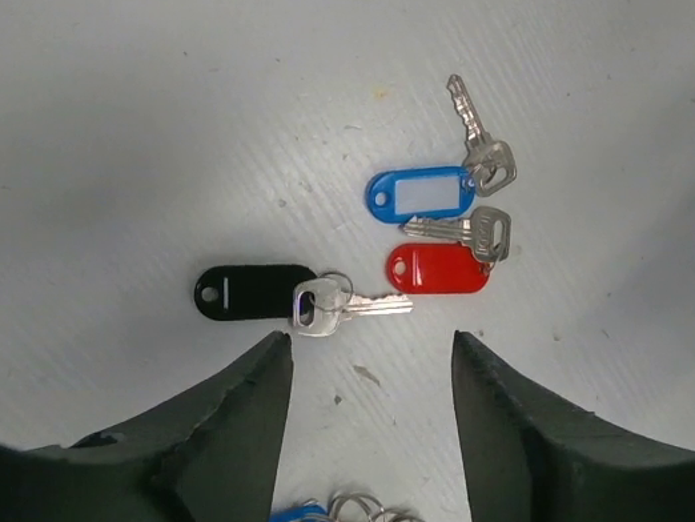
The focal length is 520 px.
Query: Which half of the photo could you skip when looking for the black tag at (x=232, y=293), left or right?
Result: right
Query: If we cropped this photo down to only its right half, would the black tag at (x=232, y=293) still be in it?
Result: no
